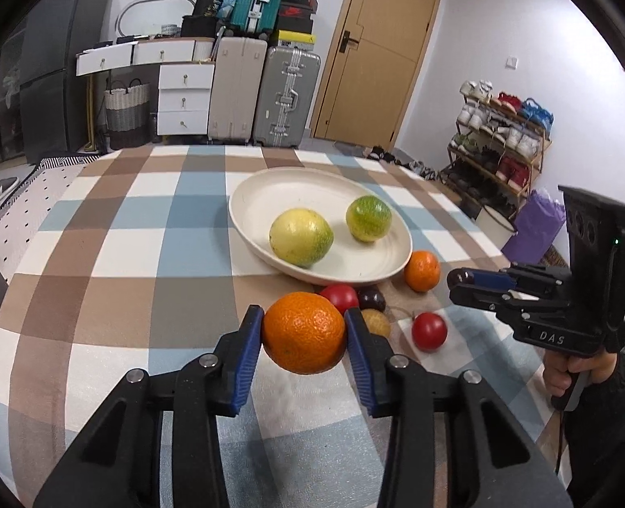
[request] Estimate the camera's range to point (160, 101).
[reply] approx. 131 centimeters
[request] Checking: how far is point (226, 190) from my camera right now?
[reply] approx. 34 centimeters
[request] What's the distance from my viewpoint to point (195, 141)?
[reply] approx. 166 centimeters
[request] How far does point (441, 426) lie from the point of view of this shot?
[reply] approx. 15 centimeters
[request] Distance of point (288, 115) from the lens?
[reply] approx. 160 centimeters
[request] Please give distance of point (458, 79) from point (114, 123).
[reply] approx. 303 centimeters
